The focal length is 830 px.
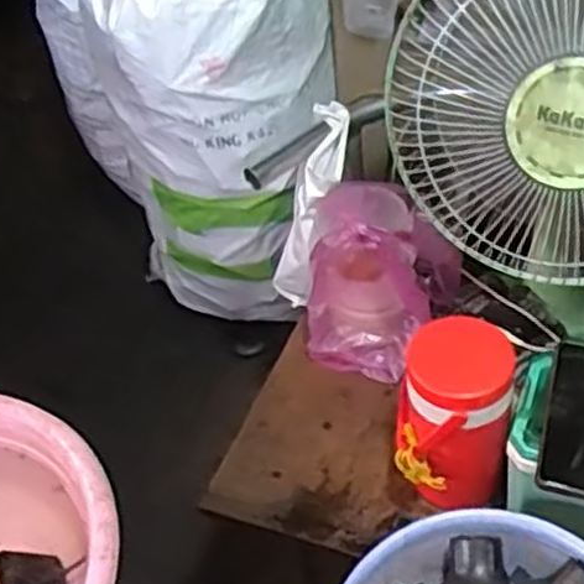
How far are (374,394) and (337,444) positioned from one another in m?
0.087

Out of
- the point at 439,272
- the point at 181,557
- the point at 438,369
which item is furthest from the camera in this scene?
the point at 181,557

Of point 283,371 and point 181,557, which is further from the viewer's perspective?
point 181,557

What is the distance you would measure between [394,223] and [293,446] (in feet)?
0.935

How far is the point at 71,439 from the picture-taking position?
84.7 cm

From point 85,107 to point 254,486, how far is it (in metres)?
1.060

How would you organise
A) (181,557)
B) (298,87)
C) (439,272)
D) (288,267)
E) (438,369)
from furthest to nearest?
(181,557) → (298,87) → (288,267) → (439,272) → (438,369)

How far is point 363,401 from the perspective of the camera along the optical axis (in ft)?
3.366

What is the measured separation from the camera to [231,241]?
1429 millimetres

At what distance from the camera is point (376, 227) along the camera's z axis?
0.930 m

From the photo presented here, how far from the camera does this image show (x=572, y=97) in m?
0.697

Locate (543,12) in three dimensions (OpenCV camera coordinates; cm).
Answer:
(22.2, -24.7, 71.5)

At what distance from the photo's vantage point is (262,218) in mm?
1361

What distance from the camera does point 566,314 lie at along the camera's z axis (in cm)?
95.8

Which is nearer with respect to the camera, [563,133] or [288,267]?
[563,133]

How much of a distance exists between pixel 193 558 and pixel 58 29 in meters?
1.025

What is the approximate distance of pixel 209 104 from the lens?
3.896ft

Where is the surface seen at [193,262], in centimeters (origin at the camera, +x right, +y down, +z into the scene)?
(-17.6, -5.3, 153.8)

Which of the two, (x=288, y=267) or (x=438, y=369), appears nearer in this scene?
(x=438, y=369)

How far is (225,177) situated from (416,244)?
410mm

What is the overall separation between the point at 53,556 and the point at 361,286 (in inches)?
17.42

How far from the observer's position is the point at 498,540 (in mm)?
725

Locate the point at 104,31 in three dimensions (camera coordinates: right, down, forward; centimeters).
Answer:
(-25.4, -35.6, 116.2)
